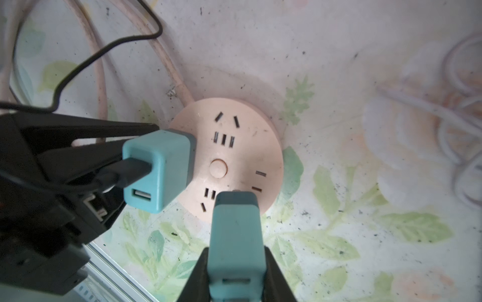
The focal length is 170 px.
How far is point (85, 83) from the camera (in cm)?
17.1
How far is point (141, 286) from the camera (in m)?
0.247
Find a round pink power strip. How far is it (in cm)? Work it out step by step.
Position in the image: (247, 152)
Opposite edges: (194, 162), (282, 150)
Size in pixels = sqrt((282 - 194)^2 + (162 - 150)^2) = 89 px
Physical size: about 6.7 cm
Distance = focal length * physical size / size in pixels = 170 * 6.7 / 89 = 12.8 cm
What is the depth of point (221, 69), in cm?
14.0
